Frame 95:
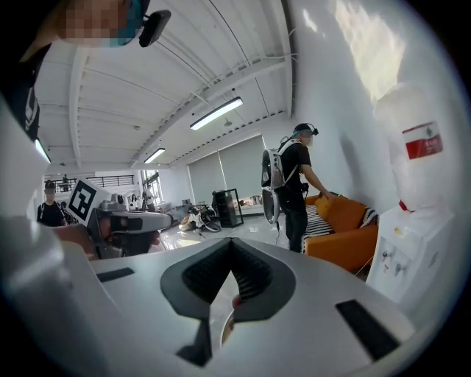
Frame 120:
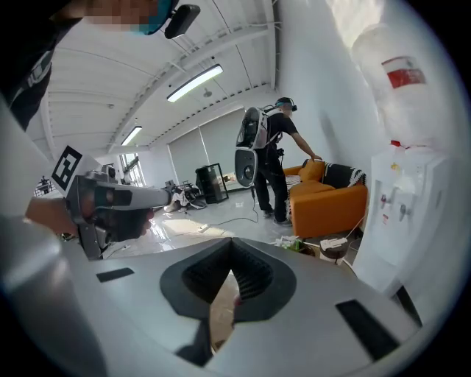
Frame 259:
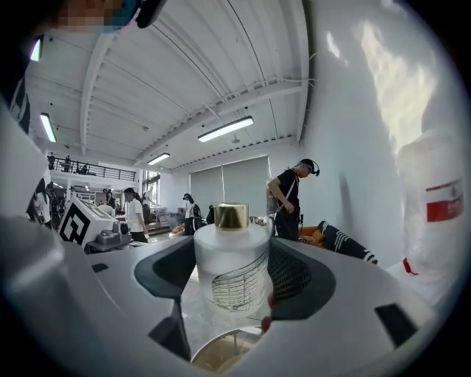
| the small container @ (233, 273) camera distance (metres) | 0.06 |
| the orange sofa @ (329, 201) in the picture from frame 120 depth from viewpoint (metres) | 0.69 |
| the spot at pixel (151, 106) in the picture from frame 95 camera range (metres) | 1.54 |
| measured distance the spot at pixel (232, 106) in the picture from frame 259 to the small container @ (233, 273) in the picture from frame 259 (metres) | 2.07 |
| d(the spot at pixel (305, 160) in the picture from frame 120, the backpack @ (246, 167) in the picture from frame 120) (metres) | 1.70 |
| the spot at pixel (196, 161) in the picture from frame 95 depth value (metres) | 4.59 |
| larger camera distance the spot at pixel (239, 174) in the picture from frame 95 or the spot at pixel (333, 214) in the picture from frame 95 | spot at pixel (239, 174) in the picture from frame 95 |
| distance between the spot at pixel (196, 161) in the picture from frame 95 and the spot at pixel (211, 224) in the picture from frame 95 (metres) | 2.77 |
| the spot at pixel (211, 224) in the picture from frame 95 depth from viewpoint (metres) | 3.18 |
